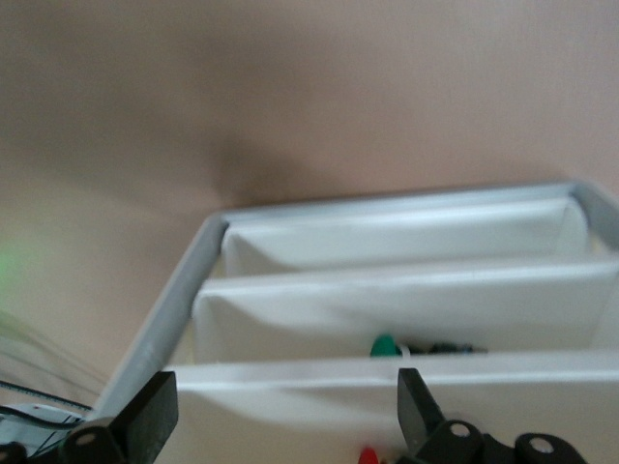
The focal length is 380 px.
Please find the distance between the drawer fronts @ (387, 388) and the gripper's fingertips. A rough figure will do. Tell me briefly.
Looks like 4 cm.
